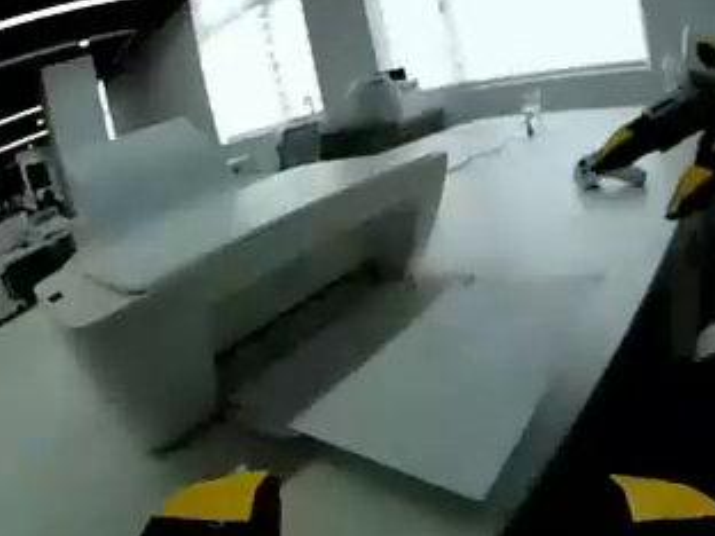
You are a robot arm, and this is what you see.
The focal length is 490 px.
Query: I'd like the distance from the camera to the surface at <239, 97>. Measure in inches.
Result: It's about 163.2 inches away.
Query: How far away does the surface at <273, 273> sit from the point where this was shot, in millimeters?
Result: 439 millimeters from the camera.
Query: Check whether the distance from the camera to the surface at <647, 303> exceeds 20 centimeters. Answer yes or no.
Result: yes
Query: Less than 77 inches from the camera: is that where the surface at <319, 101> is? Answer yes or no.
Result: no
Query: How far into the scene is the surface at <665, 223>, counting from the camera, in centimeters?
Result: Roughly 52.2 centimeters.
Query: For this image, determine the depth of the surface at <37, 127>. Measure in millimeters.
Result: 4817 millimeters.
